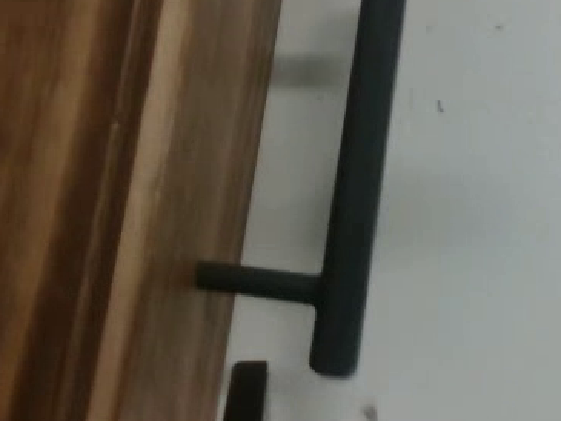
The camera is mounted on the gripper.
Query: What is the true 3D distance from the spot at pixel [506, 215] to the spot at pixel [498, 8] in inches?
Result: Between the spot at pixel [506, 215] and the spot at pixel [498, 8], the distance is 3.5 in.
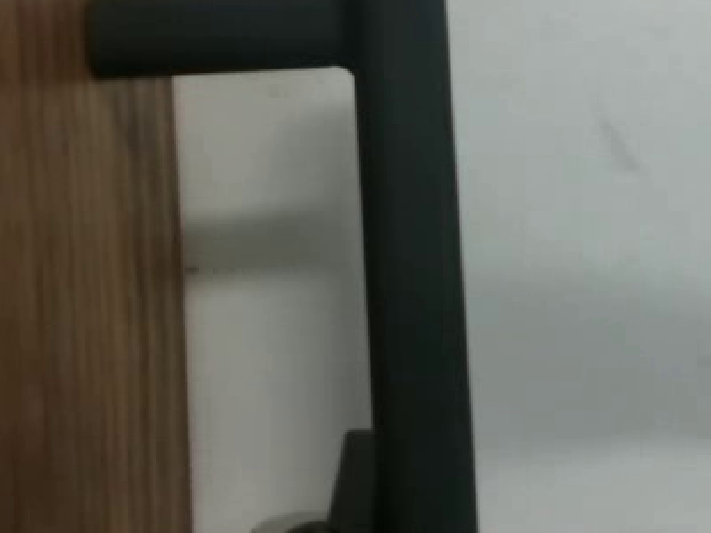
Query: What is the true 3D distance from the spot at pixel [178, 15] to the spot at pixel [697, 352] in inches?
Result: Between the spot at pixel [178, 15] and the spot at pixel [697, 352], the distance is 5.5 in.
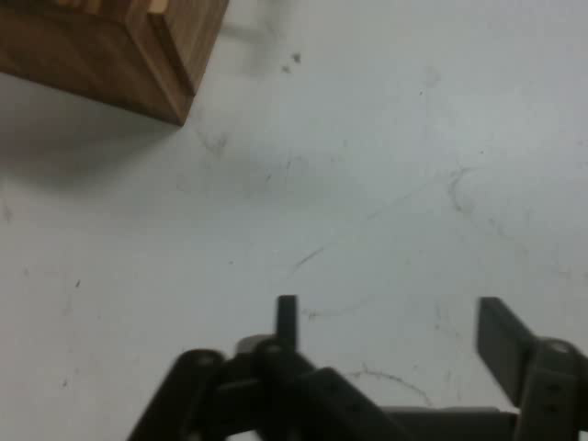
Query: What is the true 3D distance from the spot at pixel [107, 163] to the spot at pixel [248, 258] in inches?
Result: Between the spot at pixel [107, 163] and the spot at pixel [248, 258], the distance is 4.7 in.
